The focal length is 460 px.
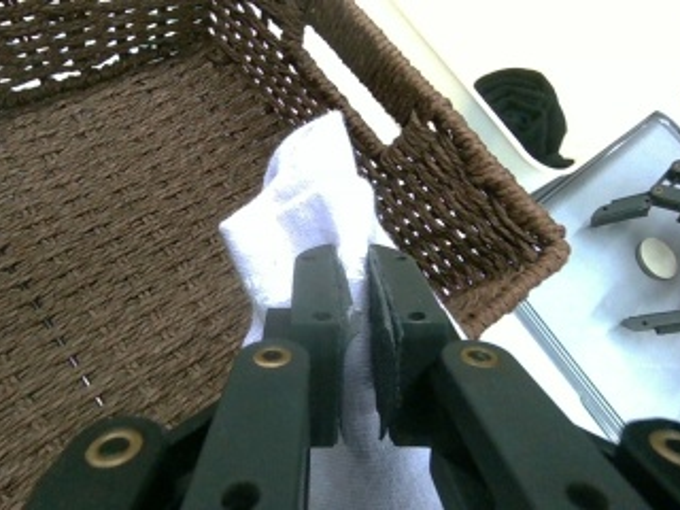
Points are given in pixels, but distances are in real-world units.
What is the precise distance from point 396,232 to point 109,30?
0.214 meters

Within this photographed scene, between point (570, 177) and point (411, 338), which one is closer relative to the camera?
point (411, 338)

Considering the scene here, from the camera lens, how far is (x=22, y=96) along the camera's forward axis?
0.263 m

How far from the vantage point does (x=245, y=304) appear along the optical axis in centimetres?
26.5

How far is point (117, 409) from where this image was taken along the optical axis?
22.5 cm

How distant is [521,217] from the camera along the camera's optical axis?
8.12 inches

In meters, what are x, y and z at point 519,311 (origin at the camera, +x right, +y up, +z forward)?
(0.124, -0.039, 0.330)

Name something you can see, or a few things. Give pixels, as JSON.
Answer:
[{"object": "white cloth", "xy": [302, 202]}]

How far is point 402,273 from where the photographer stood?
0.097m

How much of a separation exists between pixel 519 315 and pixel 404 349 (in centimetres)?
27.5

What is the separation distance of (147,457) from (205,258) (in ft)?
0.729

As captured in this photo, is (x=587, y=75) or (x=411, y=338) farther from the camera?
(x=587, y=75)

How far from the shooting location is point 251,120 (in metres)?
0.314

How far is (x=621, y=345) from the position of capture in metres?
0.349

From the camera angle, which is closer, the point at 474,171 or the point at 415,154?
the point at 474,171

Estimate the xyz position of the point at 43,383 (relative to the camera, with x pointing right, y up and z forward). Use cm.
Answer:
(-14.7, -6.4, 21.8)

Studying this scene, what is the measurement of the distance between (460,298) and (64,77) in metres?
0.272

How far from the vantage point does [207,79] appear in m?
0.314
